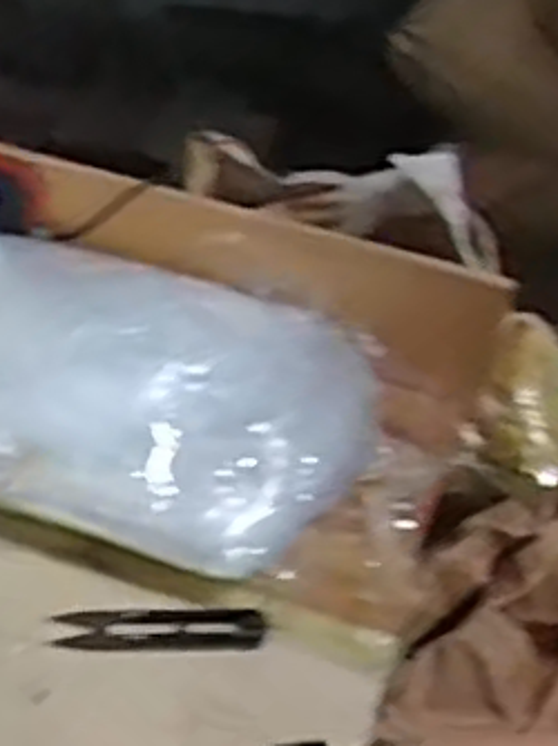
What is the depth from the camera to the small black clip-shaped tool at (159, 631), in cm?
59.3
